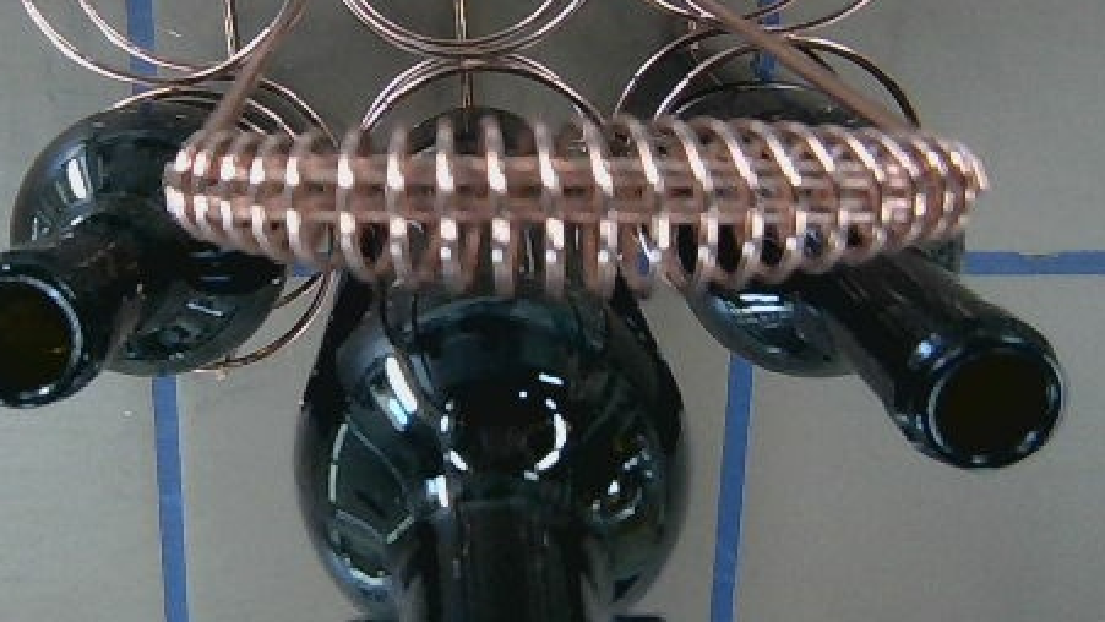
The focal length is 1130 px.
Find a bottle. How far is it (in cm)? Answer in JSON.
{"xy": [99, 287], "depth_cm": 21.0}
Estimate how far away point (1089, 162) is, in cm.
44.7
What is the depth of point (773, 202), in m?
0.124
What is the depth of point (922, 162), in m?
0.130
